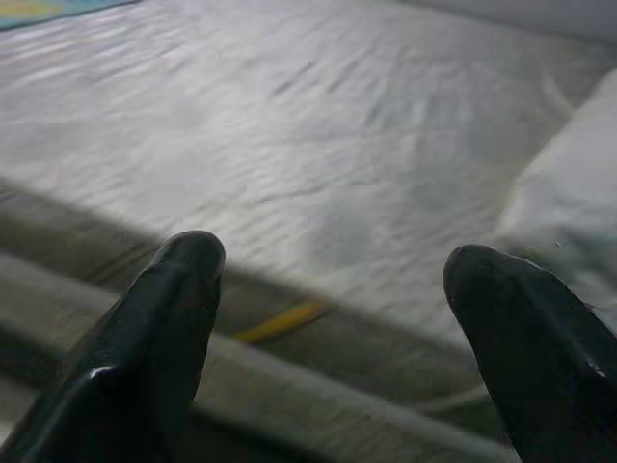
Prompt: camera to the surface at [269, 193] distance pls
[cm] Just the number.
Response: 40.2

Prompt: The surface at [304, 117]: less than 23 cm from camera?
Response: nope

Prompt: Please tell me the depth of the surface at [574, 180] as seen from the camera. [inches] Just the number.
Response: 13.1

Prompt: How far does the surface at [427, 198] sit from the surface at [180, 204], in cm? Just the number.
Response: 26.2

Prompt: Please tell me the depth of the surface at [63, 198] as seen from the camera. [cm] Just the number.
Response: 36.4

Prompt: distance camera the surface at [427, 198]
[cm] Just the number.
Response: 43.6

